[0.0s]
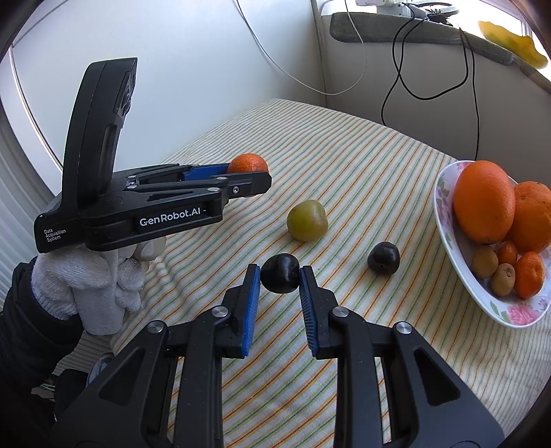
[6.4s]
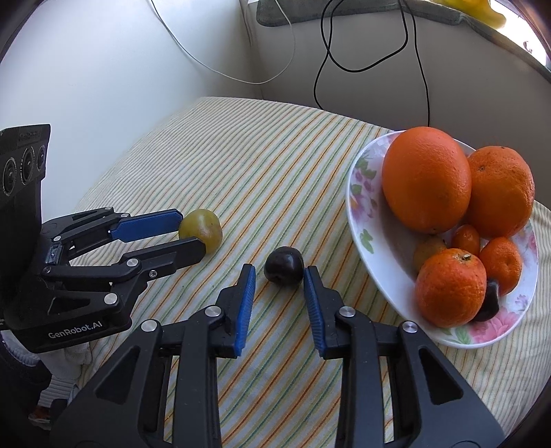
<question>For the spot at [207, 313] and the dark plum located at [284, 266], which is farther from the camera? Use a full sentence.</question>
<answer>Between the spot at [207, 313] and the dark plum located at [284, 266], the greater distance from the camera belongs to the dark plum located at [284, 266].</answer>
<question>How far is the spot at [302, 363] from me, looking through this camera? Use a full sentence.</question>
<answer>Looking through the camera, the spot at [302, 363] is about 9.8 centimetres away.</answer>
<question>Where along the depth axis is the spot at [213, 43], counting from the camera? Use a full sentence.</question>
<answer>Along the camera's viewing axis, the spot at [213, 43] is 33.2 centimetres out.</answer>
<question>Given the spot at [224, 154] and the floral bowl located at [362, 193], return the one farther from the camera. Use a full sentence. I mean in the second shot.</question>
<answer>Depth comparison of the spot at [224, 154] and the floral bowl located at [362, 193]: the farther is the spot at [224, 154].</answer>
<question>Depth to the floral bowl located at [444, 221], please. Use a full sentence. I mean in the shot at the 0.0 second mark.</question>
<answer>Measured from the camera, the floral bowl located at [444, 221] is 12.7 centimetres away.</answer>
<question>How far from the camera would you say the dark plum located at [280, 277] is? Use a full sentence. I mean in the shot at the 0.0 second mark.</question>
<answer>Seen from the camera, the dark plum located at [280, 277] lies at a depth of 11.4 centimetres.</answer>
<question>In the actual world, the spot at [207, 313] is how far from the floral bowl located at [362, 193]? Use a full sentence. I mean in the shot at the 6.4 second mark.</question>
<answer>Taking depth into account, the spot at [207, 313] and the floral bowl located at [362, 193] are 11.2 centimetres apart.</answer>
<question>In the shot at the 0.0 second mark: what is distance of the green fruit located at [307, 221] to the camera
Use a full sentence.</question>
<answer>The camera sees the green fruit located at [307, 221] at a depth of 16.1 centimetres.</answer>
